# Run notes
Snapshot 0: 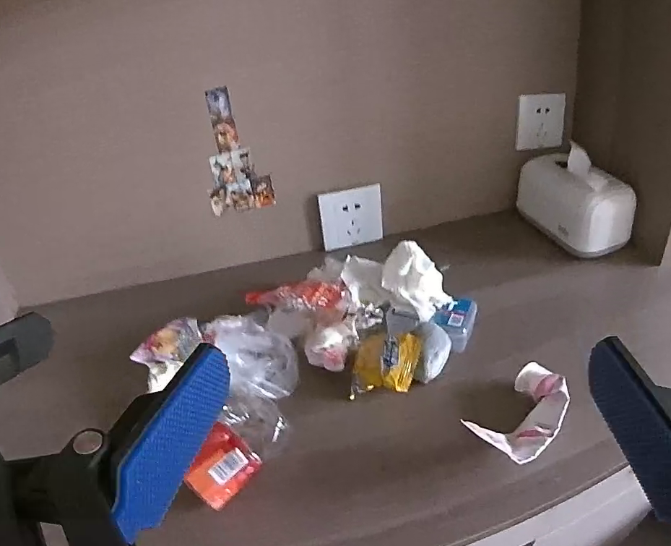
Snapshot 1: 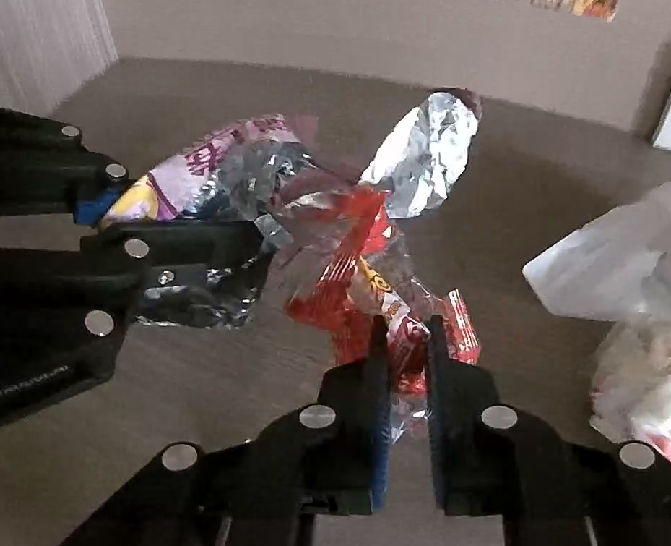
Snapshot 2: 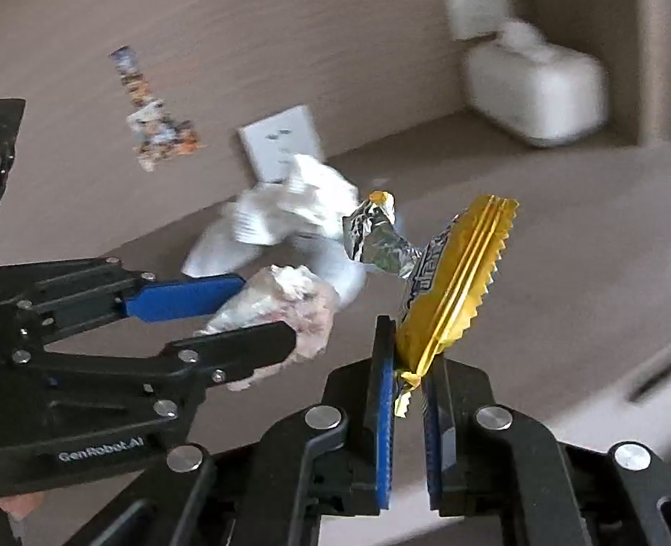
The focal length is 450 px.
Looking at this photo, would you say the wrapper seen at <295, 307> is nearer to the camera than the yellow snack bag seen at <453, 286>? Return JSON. {"value": false}
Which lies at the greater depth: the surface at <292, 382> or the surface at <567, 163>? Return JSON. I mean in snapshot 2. {"value": "surface at <567, 163>"}
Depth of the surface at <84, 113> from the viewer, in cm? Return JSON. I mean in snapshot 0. {"value_cm": 45.9}
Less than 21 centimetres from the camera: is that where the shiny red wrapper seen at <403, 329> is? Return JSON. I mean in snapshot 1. {"value": true}
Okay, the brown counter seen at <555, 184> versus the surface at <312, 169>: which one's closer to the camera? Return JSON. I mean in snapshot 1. {"value": "surface at <312, 169>"}
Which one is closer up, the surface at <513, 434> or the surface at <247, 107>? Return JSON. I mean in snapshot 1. {"value": "surface at <513, 434>"}
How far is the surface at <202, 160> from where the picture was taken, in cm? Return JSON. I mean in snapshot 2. {"value_cm": 54.5}
